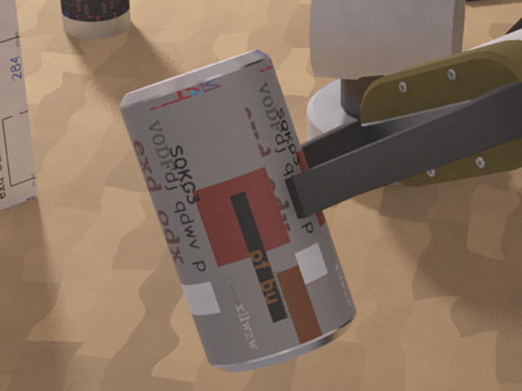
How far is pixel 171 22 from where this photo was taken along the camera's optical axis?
4.319 feet

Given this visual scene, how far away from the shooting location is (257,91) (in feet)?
2.11

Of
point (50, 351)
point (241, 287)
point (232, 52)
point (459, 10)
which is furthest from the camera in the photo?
point (232, 52)

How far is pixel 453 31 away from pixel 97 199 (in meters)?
0.26

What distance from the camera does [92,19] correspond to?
1.28m

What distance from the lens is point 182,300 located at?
95.8 cm

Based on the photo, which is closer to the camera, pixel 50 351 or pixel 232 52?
pixel 50 351

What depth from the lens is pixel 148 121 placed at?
64.1cm

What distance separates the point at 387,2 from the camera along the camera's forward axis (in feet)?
3.37

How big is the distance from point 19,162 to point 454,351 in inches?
12.73

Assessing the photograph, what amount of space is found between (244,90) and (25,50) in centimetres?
66.7

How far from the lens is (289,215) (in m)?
0.64

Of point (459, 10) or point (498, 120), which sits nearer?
point (498, 120)

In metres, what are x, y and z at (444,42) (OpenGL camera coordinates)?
(0.117, 0.097, -1.021)

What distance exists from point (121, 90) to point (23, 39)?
0.434 ft

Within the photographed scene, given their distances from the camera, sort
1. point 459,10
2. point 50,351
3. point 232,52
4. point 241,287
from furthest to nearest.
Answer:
1. point 232,52
2. point 459,10
3. point 50,351
4. point 241,287

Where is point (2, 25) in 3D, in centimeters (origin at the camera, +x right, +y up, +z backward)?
(-16.1, 10.6, -100.1)

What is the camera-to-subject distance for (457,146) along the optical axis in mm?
669

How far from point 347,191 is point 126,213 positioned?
0.41m

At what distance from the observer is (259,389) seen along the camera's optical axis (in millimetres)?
879

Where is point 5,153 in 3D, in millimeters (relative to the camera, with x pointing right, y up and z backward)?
(-166, 27, -1040)

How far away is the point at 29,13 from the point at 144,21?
10.0 cm

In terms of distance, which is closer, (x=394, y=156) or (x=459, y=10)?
(x=394, y=156)
